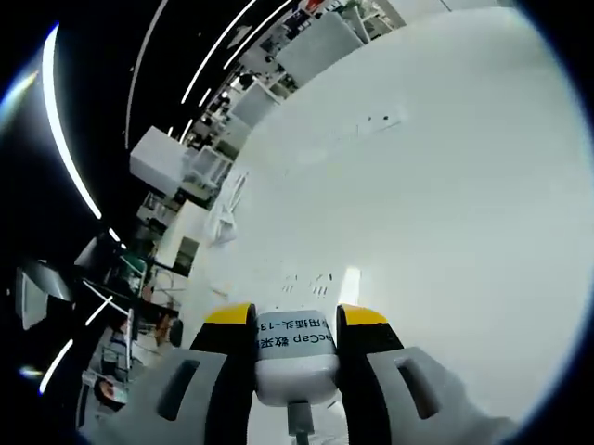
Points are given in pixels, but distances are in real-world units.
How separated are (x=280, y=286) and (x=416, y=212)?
19.9 cm

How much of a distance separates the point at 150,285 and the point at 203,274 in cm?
152.2

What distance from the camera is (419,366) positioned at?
4.5cm

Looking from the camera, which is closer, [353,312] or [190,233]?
[353,312]

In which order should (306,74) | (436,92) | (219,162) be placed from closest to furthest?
1. (436,92)
2. (306,74)
3. (219,162)

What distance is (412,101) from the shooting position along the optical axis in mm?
226

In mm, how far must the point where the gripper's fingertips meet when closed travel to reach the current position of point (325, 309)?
85

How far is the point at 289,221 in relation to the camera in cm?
32.1

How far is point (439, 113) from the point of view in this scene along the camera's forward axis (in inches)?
7.15

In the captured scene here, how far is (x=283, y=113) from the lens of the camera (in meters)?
0.664

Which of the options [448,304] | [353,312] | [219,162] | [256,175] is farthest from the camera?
[219,162]

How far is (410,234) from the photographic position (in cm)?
16.6

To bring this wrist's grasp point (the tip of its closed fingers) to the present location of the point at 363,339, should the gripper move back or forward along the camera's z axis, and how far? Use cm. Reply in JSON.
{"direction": "back", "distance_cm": 6.0}

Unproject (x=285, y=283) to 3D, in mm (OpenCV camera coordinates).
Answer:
(-15, 85, 264)

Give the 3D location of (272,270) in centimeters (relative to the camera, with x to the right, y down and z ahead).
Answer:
(-3.7, 7.5, 29.7)

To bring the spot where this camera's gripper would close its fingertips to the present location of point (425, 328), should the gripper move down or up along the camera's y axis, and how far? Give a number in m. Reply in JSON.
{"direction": "down", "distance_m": 0.032}

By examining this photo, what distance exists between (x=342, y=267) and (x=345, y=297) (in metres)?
0.035

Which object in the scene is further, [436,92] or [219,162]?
[219,162]

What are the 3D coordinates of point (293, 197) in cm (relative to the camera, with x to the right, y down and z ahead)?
(-0.4, -4.4, 34.3)

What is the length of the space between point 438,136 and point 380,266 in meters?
0.173

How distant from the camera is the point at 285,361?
6.2 centimetres

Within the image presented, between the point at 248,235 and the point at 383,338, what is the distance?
370 millimetres

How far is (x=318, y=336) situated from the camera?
74 millimetres

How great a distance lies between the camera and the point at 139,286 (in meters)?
1.135

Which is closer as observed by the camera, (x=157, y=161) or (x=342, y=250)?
(x=342, y=250)

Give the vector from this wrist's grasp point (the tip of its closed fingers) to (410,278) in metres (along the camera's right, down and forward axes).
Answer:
(0.091, -0.005, 0.021)

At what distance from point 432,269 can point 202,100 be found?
5.027 meters
